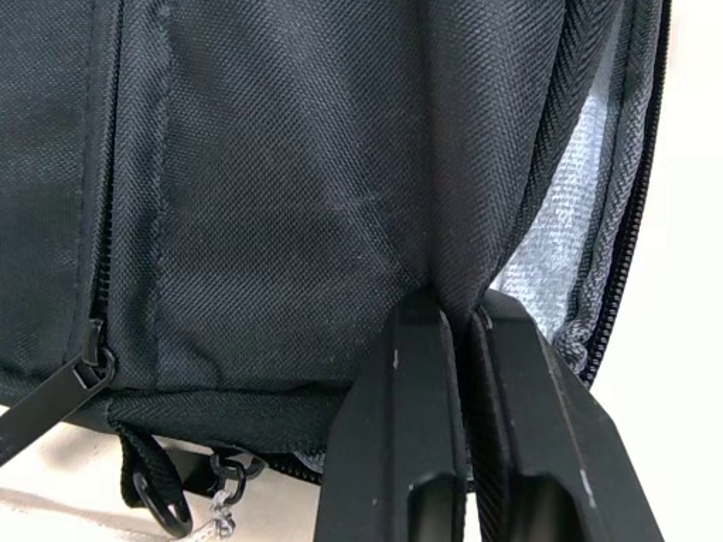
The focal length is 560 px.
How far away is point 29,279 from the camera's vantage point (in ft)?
0.401

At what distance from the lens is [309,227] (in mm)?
97

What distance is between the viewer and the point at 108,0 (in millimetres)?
104

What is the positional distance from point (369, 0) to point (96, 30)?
0.182 ft

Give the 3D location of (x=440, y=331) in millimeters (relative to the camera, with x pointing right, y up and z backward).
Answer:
(11, -8, -74)

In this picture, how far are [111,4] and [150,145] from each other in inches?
1.06

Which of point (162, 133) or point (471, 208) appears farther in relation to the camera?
point (162, 133)

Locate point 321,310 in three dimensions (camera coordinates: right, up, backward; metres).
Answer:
(-0.007, -0.007, -0.099)

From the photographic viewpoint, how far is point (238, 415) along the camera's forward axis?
0.351ft

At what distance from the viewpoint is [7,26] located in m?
0.119

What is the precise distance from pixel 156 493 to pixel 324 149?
0.075 meters

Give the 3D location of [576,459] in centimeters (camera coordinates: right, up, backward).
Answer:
(2.3, -2.0, -6.0)

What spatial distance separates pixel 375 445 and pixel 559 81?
5.3cm

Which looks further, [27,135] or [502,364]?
[27,135]

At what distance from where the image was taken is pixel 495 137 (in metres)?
0.073

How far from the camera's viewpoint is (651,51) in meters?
0.095

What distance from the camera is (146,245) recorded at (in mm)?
107

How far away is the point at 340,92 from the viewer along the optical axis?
94mm

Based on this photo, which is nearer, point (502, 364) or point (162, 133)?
point (502, 364)

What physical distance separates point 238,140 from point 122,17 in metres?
0.033

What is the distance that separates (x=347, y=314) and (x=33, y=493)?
0.114m
